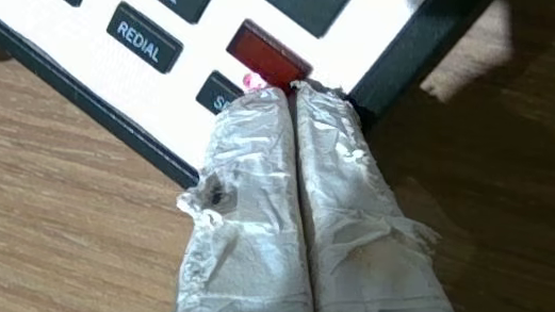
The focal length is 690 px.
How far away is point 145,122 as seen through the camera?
0.131 m

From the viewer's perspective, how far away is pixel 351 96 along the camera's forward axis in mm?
118

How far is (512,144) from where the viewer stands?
14.4cm

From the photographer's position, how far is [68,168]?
0.175 meters

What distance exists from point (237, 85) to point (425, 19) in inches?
1.36

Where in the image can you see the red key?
(268, 55)

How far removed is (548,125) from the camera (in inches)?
5.56

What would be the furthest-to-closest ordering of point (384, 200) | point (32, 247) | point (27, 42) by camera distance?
point (32, 247) → point (27, 42) → point (384, 200)

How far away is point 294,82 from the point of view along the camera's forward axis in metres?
0.119

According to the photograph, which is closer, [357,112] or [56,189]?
[357,112]

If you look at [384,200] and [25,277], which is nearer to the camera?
[384,200]

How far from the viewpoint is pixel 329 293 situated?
3.28 inches

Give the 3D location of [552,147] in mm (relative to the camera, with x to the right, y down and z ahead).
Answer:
(55, -2, 143)

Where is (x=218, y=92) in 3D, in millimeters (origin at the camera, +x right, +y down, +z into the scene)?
(-11, -12, 123)

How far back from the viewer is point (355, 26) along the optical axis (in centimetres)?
11.2

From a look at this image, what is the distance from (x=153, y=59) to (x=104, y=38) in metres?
0.011

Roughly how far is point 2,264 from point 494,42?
0.147 metres
